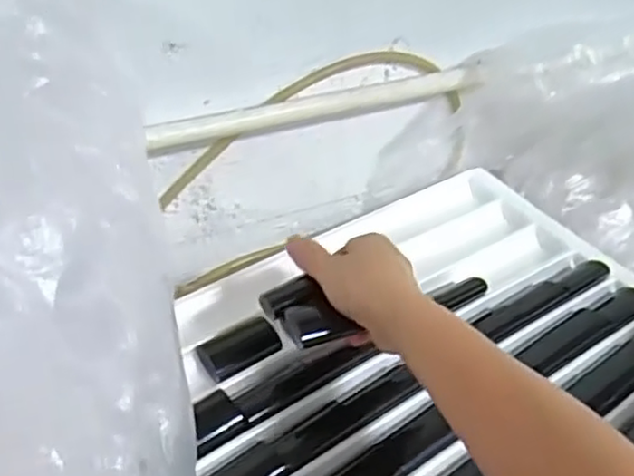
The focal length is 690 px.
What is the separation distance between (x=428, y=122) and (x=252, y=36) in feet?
0.65

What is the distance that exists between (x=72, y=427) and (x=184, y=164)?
336mm

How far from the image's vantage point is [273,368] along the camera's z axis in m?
0.48

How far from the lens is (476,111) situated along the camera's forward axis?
0.69 m

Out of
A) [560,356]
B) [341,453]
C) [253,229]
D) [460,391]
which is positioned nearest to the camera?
[460,391]

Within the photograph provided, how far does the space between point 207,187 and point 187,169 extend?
0.03 meters

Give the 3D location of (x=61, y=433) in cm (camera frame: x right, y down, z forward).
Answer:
(-10.3, 7.8, 27.7)

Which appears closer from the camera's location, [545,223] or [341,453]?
[341,453]

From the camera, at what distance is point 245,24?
55.8cm

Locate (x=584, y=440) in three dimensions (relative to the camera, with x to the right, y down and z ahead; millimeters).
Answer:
(111, 84, 284)

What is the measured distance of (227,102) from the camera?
572 millimetres

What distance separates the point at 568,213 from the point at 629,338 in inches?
6.66

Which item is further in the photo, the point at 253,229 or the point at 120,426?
the point at 253,229

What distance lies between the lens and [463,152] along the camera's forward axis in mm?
721

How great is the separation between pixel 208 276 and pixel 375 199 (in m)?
0.19

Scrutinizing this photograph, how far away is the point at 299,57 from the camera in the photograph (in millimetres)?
583

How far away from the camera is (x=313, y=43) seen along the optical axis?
0.59 m

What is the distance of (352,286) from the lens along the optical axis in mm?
433

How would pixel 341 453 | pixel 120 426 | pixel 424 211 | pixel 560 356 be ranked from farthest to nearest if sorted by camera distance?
pixel 424 211, pixel 560 356, pixel 341 453, pixel 120 426

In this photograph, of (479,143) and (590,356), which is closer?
(590,356)

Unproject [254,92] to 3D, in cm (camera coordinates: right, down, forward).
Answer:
(-5.3, -12.2, 57.9)

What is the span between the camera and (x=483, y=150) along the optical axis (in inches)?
28.32

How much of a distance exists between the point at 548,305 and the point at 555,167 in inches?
7.53
